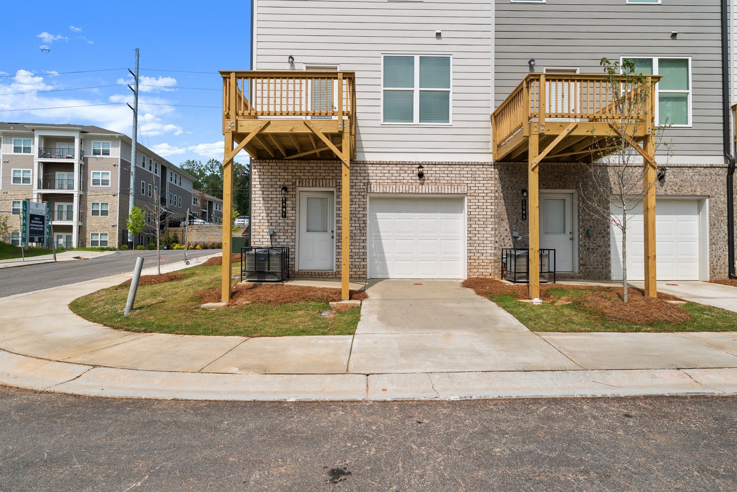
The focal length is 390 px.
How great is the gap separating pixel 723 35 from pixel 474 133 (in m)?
7.09

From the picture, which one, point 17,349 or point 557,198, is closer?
point 17,349

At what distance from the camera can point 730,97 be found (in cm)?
1026

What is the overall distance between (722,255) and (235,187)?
5704 cm

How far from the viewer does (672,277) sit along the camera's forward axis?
1026 centimetres

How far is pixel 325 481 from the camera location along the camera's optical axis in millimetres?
2389

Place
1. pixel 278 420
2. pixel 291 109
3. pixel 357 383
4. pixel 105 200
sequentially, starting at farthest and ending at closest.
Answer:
pixel 105 200
pixel 291 109
pixel 357 383
pixel 278 420

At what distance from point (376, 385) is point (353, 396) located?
0.98 ft

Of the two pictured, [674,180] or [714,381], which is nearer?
[714,381]

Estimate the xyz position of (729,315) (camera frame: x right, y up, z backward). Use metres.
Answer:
(5.80, -1.12, -6.32)

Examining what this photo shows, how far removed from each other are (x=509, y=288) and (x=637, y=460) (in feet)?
19.9

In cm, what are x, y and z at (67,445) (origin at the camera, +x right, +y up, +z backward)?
(-215, -143, -281)

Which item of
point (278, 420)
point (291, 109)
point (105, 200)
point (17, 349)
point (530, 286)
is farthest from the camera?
point (105, 200)

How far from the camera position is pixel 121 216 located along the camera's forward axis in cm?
3434

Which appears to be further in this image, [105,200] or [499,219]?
[105,200]

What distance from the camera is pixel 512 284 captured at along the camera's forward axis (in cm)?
888

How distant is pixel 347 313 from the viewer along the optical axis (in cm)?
666

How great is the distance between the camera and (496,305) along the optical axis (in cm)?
716

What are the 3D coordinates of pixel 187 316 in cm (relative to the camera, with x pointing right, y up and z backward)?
(-302, -118, -657)

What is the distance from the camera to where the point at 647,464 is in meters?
2.54

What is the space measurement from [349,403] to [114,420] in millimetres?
1938

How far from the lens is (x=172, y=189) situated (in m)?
45.7

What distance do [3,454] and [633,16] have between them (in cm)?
1420
